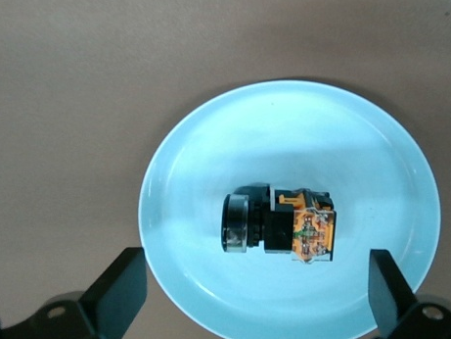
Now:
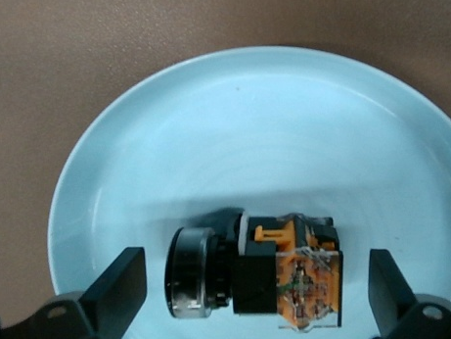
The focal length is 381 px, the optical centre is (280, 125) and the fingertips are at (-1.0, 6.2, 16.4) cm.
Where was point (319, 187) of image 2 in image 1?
[320, 170]
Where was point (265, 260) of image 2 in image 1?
[287, 215]
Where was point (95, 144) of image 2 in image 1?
[174, 139]
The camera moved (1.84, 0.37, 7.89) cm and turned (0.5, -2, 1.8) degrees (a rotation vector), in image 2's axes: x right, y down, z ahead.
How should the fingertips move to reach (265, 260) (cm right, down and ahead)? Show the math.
Match in image 1: (287, 215)
Lens distortion: small
Without the rotation = (287, 215) rotated by (-0.5, 2, -1.8) degrees = (303, 218)
Disparity in y = 218 − 260 = -42 px
Pixels from centre = 218 − 125 = 93 px
Depth = (focal length × move down − pixels from centre × move ahead) ÷ disparity = (381 × 0.37 − 93 × 7.89) ÷ (-42) = (140.97 − 733.77) ÷ (-42) = -592.8 ÷ (-42) = 14.1 cm
Right of the camera = (x − centre x) × depth ÷ focal length = (265 − 280) × 14.1 ÷ 381 = -0.6 cm
Down from the camera = (y − centre y) × depth ÷ focal length = (260 − 125) × 14.1 ÷ 381 = 5.0 cm
From the fingertips = (right, down, depth) − fingertips = (-0.6, 5.0, 14.1) − (-1.0, 6.2, 16.4) = (0.4, -1.2, -2.3) cm
Between the fingers? maybe
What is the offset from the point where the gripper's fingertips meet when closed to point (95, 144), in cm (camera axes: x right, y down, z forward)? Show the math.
Match in image 1: (174, 139)
Lens distortion: small
Without the rotation = (174, 139) rotated by (-0.5, 2, -1.8) degrees = (189, 145)
Disparity in x = 189 − 95 = 94 px
Pixels from centre = 189 − 280 = -91 px
Depth = (focal length × move right − pixels from centre × move ahead) ÷ disparity = (381 × 1.84 − (-91) × 7.89) ÷ 94 = (701.04 − (-717.99)) ÷ 94 = 1419.03 ÷ 94 = 15.1 cm
Right of the camera = (x − centre x) × depth ÷ focal length = (95 − 280) × 15.1 ÷ 381 = -7.3 cm
Down from the camera = (y − centre y) × depth ÷ focal length = (144 − 125) × 15.1 ÷ 381 = 0.8 cm
From the fingertips = (right, down, depth) − fingertips = (-7.3, 0.8, 15.1) − (-1.0, 6.2, 16.4) = (-6.3, -5.4, -1.3) cm
Between the fingers? no
